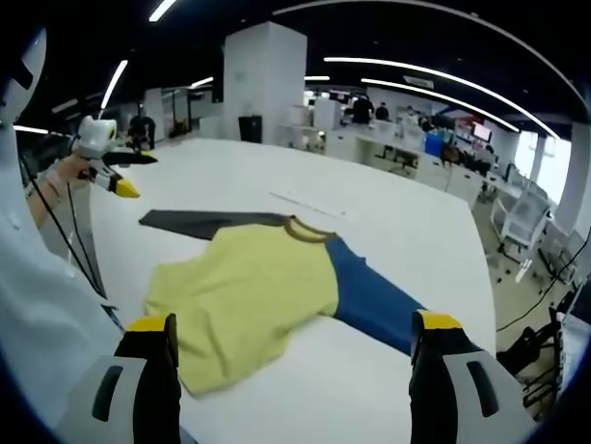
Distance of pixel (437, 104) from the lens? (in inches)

roughly 166.7 in

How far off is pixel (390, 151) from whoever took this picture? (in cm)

roughly 403.2 cm

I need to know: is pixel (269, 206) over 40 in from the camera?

nope

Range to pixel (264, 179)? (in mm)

roughly 801 mm

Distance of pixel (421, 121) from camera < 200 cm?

nope

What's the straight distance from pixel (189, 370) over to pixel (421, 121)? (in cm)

roughly 643.3 cm

